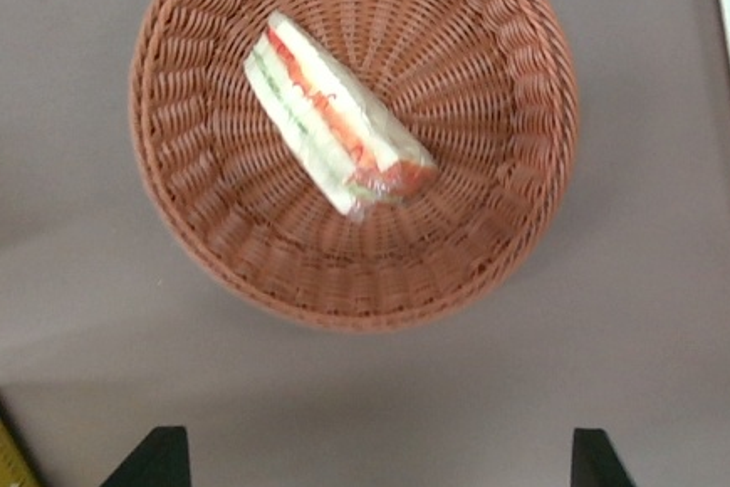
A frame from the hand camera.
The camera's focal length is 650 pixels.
The gripper's vertical error to the sandwich, expressed in its own frame, is 7.8 cm up.
The forward distance from the fingertips along the gripper's pointing direction to the sandwich is 23.0 cm.
Projected onto the approach axis, the distance from the fingertips to the round reddish-brown wicker basket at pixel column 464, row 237 comes to 32.9 cm.
From the hand's current position, the round reddish-brown wicker basket is to the right.
